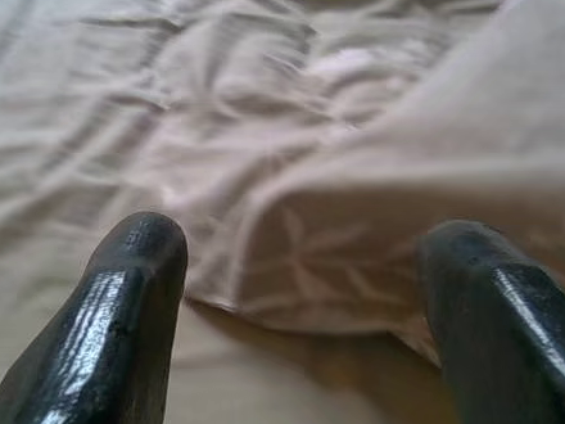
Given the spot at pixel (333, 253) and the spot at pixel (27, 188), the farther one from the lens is the spot at pixel (27, 188).
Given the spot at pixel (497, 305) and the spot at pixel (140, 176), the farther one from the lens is the spot at pixel (140, 176).
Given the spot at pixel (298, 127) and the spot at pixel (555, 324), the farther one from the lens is the spot at pixel (298, 127).
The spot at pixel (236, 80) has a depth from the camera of 0.459 m.
